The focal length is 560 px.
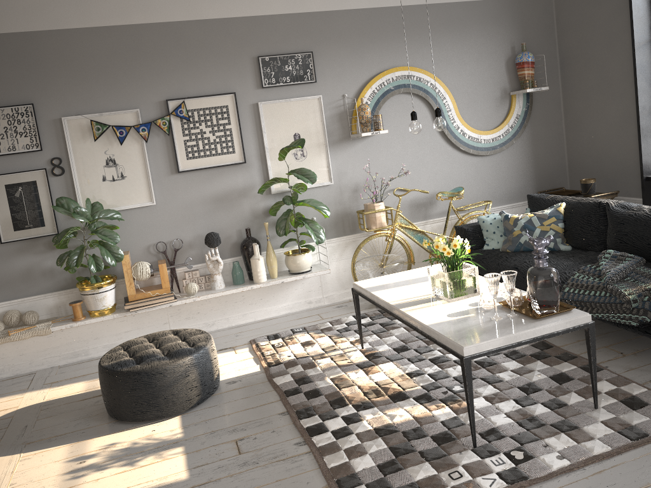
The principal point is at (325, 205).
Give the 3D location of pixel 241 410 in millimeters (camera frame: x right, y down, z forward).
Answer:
(-497, 1212, 3319)

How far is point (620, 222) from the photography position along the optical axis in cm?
388

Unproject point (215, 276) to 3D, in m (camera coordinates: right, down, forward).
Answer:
(-0.92, 0.59, 4.68)

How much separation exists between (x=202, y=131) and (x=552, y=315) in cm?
313

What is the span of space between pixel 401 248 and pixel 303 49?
2062mm

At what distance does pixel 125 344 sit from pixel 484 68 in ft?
13.4

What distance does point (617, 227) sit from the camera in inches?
153

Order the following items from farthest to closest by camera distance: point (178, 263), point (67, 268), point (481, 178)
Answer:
point (481, 178) → point (178, 263) → point (67, 268)

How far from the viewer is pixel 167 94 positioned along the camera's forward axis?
4641mm

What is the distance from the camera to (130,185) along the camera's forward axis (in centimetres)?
459

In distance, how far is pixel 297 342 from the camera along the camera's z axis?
168 inches

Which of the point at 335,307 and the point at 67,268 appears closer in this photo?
the point at 67,268

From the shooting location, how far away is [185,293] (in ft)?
15.4

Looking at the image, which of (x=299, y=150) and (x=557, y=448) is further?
(x=299, y=150)

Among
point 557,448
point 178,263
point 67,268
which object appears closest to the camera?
point 557,448

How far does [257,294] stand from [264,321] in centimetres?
24

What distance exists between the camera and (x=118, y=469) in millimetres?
2859

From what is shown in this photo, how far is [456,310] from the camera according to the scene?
9.96ft

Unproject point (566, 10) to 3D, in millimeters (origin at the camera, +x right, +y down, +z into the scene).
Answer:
(2379, -1930, 5560)

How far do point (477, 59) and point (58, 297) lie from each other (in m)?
4.33

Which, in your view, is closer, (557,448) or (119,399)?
(557,448)

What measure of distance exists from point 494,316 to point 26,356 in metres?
3.67

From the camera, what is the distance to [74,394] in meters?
3.89
